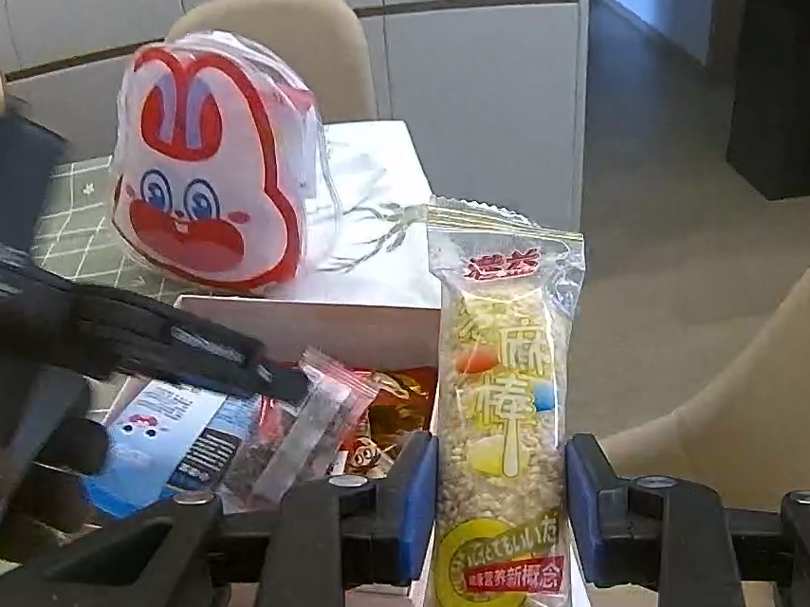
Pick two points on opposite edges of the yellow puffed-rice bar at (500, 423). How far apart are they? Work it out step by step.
True size ≈ 2.6 cm
Endpoints: (434, 422), (563, 425)
Size in the image = √((563 − 434)² + (425 − 422)²) = 129 px
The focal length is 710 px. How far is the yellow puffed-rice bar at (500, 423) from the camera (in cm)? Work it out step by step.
Depth = focal length × true size / size in the image = 710 × 2.6 / 129 = 14.3 cm
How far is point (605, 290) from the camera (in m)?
1.885
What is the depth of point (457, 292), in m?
0.158
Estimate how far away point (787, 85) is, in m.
2.039
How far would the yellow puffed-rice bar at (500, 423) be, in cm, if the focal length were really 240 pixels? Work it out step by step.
Depth = focal length × true size / size in the image = 240 × 2.6 / 129 = 4.8 cm
